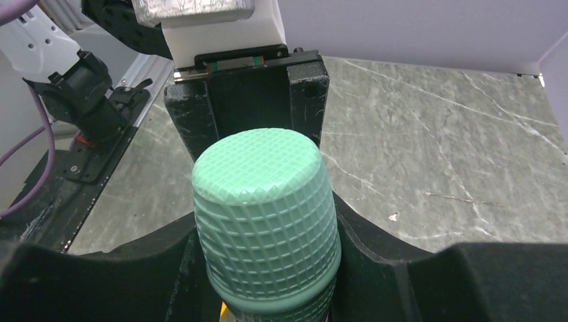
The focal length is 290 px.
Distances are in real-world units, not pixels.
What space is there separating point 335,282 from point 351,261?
0.023 meters

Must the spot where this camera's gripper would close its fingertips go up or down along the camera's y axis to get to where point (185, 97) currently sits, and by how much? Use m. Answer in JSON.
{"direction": "up", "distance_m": 0.048}

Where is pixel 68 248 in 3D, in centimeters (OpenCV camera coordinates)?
(-30.3, 12.2, 39.5)

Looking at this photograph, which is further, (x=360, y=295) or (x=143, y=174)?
(x=143, y=174)

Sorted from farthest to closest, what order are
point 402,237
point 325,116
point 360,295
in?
point 325,116
point 402,237
point 360,295

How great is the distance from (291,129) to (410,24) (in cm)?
50.2

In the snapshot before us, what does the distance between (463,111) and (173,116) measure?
51.3 centimetres

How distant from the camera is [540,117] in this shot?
1.606ft

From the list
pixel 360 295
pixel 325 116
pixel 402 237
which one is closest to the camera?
pixel 360 295

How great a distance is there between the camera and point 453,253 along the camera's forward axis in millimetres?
35

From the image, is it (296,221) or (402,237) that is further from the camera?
(402,237)

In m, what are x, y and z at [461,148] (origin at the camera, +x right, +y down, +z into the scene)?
(0.275, -0.018, 0.461)

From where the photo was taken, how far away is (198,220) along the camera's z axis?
0.079 meters

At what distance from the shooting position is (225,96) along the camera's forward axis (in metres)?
0.150

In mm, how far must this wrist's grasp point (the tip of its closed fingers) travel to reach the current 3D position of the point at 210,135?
48

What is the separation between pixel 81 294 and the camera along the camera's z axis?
43 mm

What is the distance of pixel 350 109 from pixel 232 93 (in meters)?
0.393

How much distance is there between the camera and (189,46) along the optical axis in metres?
0.144

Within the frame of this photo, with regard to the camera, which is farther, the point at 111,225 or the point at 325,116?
the point at 325,116

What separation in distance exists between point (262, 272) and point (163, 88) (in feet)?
1.843

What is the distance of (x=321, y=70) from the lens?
0.485 feet

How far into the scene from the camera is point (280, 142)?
0.281 ft

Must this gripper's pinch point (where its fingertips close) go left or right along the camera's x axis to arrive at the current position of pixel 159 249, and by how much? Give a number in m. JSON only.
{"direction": "left", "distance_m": 0.027}

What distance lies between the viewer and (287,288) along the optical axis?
7.9 centimetres

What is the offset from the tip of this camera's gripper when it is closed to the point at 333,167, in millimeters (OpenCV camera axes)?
(75, -7, 301)

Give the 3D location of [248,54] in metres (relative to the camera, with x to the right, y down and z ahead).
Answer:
(-0.021, -0.055, 0.151)

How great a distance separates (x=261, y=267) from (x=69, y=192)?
0.490 m
